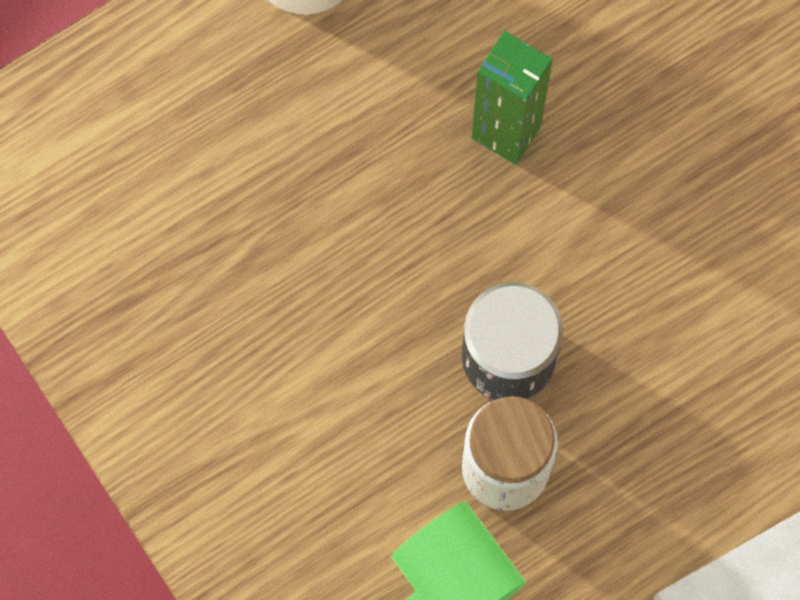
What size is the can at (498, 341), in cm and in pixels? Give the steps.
Actual size ≈ 7.3 cm
Opposite edges: (463, 341), (561, 341)
Size in pixels = 561 − 463 = 98 px
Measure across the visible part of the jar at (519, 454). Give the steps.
Actual size ≈ 6.8 cm
Opposite edges: (464, 447), (553, 459)
Size in pixels = √((553 − 464)² + (459 − 447)²) = 90 px
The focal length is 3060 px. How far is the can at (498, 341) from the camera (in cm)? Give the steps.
Distance = focal length × actual size ÷ size in pixels = 3060 × 7.3 ÷ 98 = 227.9 cm
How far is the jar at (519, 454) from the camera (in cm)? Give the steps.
Distance = focal length × actual size ÷ size in pixels = 3060 × 6.8 ÷ 90 = 231.2 cm
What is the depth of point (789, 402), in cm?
238.5
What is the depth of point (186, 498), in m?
2.37
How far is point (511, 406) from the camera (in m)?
2.24
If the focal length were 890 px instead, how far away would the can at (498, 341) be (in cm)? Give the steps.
Distance = focal length × actual size ÷ size in pixels = 890 × 7.3 ÷ 98 = 66.3 cm
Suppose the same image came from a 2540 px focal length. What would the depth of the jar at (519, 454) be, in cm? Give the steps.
Distance = focal length × actual size ÷ size in pixels = 2540 × 6.8 ÷ 90 = 191.9 cm
